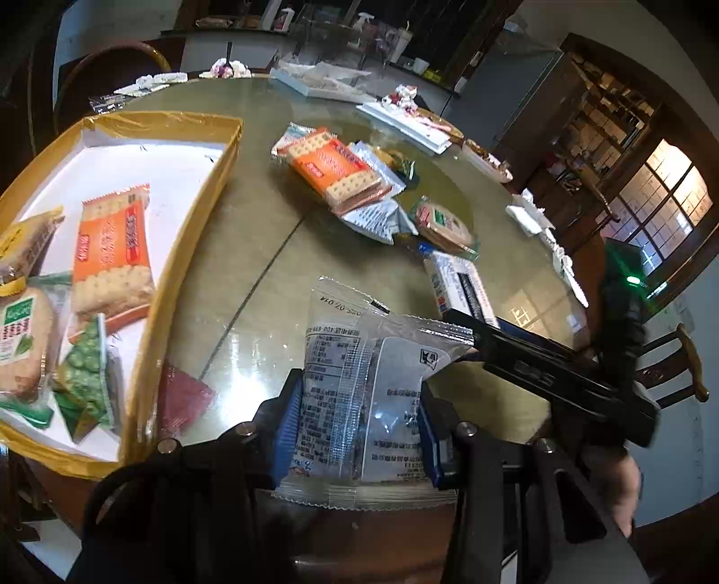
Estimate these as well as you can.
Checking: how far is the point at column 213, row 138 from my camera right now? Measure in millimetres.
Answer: about 215 millimeters
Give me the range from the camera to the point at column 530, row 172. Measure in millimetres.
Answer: about 1489 millimeters
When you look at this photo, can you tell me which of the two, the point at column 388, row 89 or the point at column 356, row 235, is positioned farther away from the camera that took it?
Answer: the point at column 388, row 89
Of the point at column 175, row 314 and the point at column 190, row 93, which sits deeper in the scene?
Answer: the point at column 190, row 93
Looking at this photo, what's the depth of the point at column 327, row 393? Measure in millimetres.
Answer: about 107 millimeters
